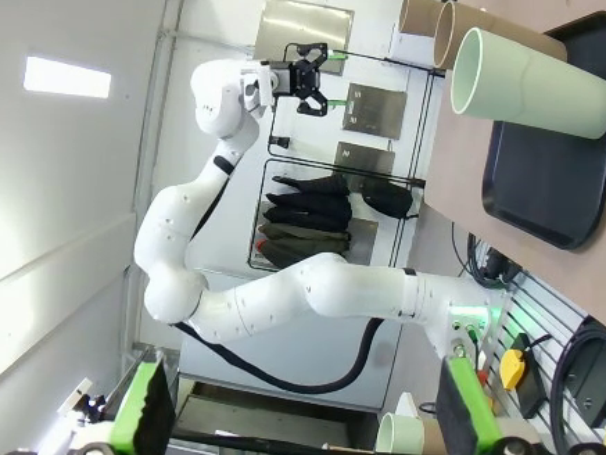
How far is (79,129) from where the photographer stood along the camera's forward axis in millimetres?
2954

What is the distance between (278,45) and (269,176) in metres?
1.218

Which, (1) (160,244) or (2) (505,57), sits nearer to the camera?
(2) (505,57)

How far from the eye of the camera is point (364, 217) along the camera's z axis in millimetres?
4515

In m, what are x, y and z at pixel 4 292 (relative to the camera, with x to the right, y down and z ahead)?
(-1.543, 0.330, 2.273)

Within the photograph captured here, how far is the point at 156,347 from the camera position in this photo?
189.03 inches

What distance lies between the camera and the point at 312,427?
5.012 m

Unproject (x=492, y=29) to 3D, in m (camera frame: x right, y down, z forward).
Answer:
(0.221, -0.229, 0.524)

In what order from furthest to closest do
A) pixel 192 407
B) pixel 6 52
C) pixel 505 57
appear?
pixel 192 407
pixel 6 52
pixel 505 57

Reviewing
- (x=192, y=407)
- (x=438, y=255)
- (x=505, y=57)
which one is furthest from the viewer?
(x=192, y=407)

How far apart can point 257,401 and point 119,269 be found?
86.67 inches

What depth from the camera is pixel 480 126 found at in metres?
0.844

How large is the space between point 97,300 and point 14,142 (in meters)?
1.948

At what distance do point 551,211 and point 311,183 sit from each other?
3.615m

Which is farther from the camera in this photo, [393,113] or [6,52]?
[393,113]

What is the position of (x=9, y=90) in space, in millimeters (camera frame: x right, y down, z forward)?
(-1411, -665, 2072)

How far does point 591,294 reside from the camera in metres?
0.436

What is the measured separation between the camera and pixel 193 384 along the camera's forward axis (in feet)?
17.029

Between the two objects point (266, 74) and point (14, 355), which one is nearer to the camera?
point (266, 74)

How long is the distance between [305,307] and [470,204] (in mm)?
376

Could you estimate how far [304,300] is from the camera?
38.51 inches

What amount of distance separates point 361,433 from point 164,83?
3.859m

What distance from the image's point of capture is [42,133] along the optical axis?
2485 millimetres
